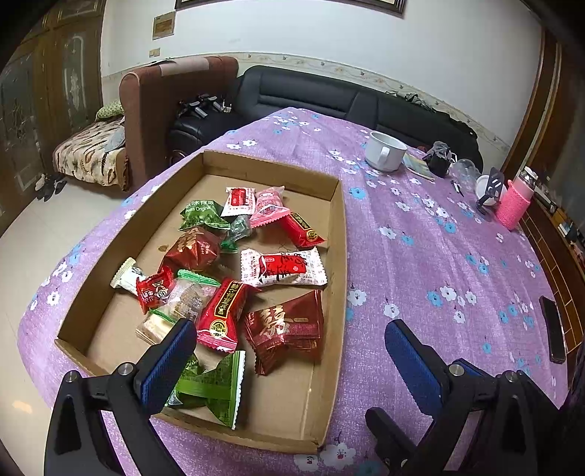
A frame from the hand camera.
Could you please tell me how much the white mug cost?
Can't tell from the photo

Between the spot at (360, 360) and the cardboard tray at (333, 235), how much farther out is the latter? Roughly is fine. Answer in a sentence.
The depth gap between the spot at (360, 360) and the farther cardboard tray at (333, 235) is 0.08 m.

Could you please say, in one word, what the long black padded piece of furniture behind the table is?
Sofa

Is the green packet at (210, 387) less than 0.23 m from the camera? Answer yes or no.
Yes.

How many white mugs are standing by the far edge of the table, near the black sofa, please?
One

what depth is the snacks at (230, 300) at
Roughly is fine. Answer in a sentence.
The distance between the lens and the snacks at (230, 300) is 0.16 m.

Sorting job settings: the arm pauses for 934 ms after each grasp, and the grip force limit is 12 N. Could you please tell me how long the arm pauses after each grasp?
934 ms

